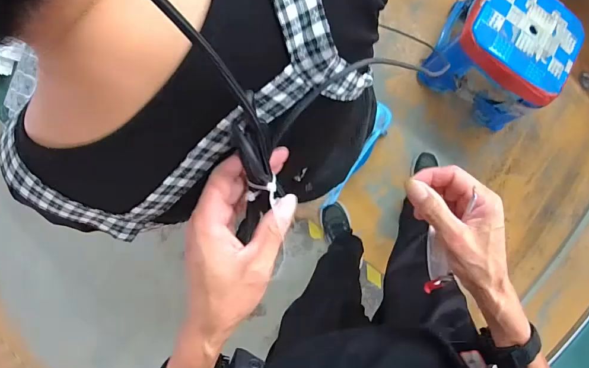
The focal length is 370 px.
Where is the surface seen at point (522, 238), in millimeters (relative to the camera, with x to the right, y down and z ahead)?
(910, 187, 1235)

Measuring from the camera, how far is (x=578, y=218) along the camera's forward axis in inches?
47.47

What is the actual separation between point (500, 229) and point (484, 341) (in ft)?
0.45

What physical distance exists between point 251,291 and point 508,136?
1.26 metres

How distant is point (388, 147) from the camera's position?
1.29m

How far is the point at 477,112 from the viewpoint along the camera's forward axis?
1.17m

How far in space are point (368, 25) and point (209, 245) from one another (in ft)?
0.69

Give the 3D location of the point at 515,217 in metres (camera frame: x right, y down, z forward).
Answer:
(0.860, 0.102, 1.225)

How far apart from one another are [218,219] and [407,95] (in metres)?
1.14

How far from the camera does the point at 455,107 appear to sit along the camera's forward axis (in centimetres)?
119.5

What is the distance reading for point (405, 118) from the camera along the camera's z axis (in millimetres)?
1254

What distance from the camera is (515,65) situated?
70.8 centimetres

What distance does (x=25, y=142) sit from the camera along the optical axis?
0.710 feet

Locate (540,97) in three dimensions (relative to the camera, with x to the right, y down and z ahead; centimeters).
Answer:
(59.7, -23.2, 72.6)

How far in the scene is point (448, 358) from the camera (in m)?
0.37

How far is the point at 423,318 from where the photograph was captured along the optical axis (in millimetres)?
455
